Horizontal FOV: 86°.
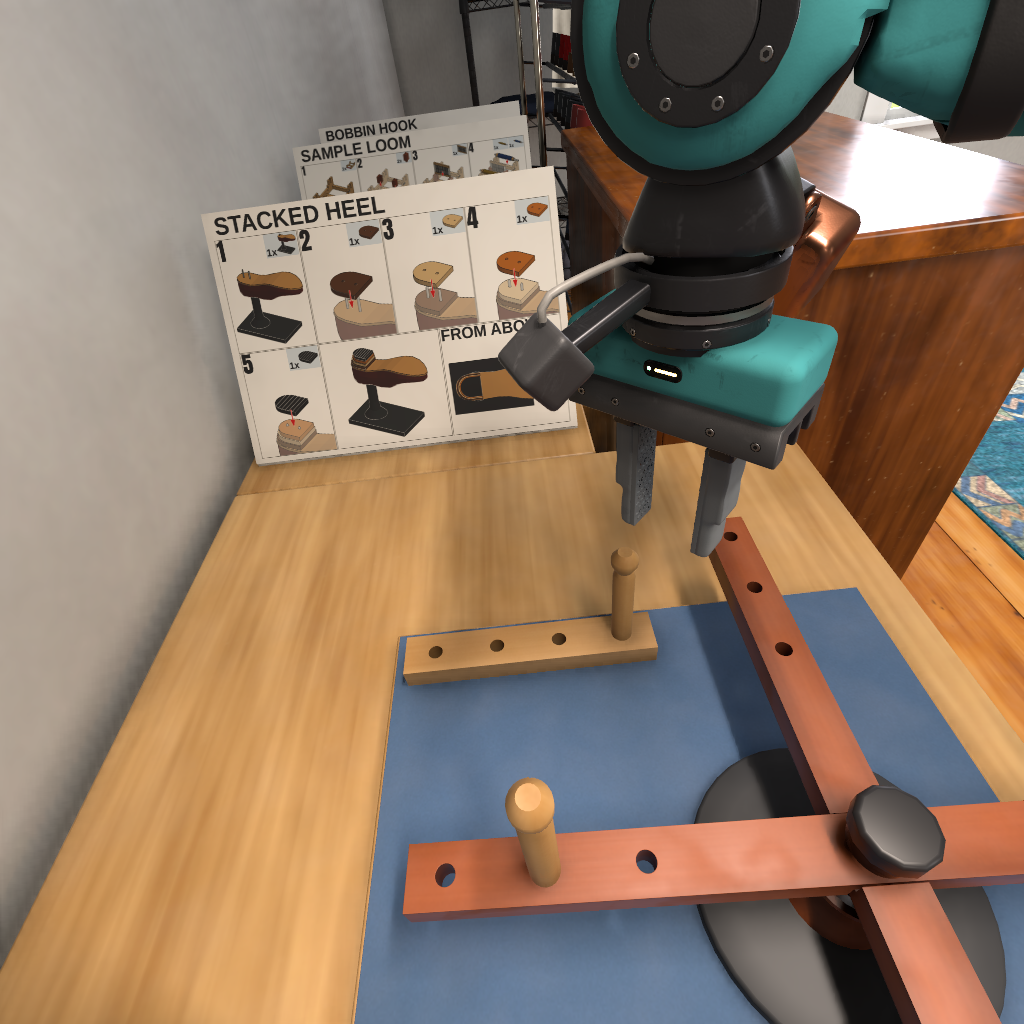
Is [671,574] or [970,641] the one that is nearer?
[671,574]

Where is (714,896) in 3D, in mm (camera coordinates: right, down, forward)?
(96, 182, 257)

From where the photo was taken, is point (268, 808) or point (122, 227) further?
point (122, 227)

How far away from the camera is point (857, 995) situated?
27.1 cm

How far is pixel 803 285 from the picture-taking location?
0.304 meters

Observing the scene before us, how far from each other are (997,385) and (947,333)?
132 millimetres

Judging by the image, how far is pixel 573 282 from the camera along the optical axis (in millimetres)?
193

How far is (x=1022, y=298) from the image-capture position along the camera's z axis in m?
0.639

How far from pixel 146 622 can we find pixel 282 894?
30.6 cm

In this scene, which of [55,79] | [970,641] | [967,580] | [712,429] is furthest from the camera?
[967,580]

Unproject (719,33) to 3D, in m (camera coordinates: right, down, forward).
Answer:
(0.056, -0.129, 0.146)

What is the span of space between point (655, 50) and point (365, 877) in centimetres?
44.1

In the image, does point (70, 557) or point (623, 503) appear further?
point (70, 557)

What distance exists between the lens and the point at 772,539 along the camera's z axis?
0.527 metres

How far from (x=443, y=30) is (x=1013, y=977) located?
323.8 centimetres

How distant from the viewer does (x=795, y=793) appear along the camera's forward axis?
0.340 meters

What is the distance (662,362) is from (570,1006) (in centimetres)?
33.4

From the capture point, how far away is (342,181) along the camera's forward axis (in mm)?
980

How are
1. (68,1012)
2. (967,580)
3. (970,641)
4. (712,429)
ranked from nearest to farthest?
(712,429)
(68,1012)
(970,641)
(967,580)

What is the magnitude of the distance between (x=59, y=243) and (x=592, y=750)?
0.615m

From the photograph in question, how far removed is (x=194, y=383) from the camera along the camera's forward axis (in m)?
0.652

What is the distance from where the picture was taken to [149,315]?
1.918 feet

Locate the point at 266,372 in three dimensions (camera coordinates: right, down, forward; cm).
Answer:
(-30.9, -17.5, 68.3)
